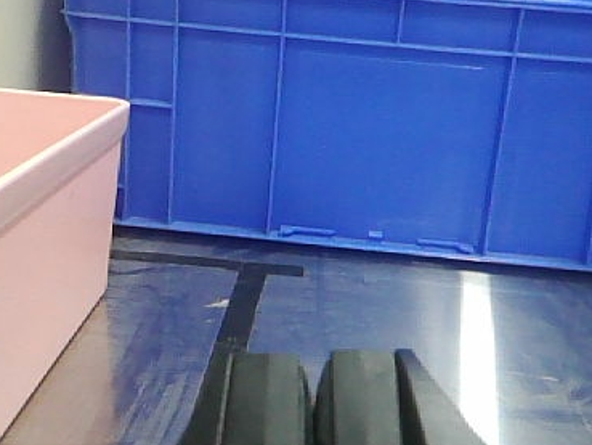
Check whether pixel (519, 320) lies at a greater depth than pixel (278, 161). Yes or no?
No.
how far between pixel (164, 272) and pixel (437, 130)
Approx. 8 inches.
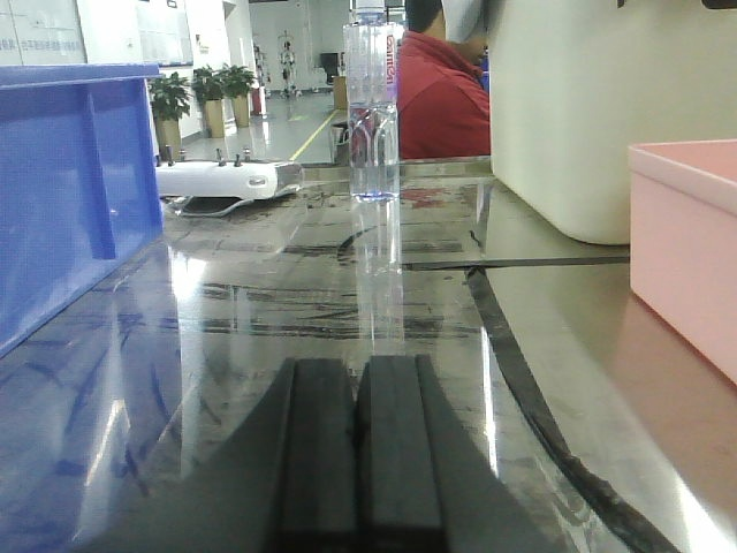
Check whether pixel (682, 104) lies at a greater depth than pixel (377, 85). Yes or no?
No.
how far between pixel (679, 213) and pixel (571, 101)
Approx. 7 inches.
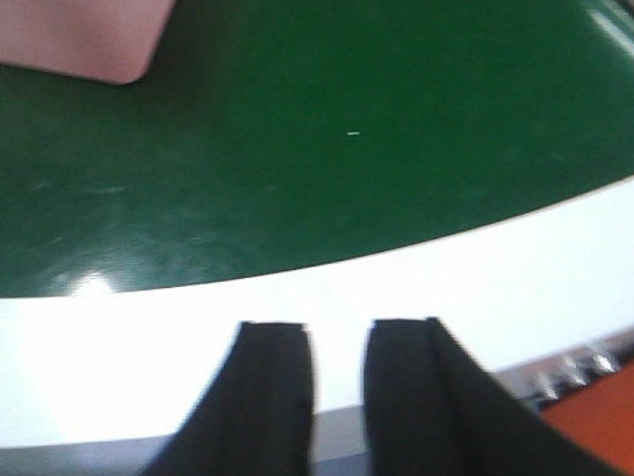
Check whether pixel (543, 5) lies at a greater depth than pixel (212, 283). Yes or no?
Yes.
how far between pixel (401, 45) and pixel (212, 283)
Approx. 7 inches.
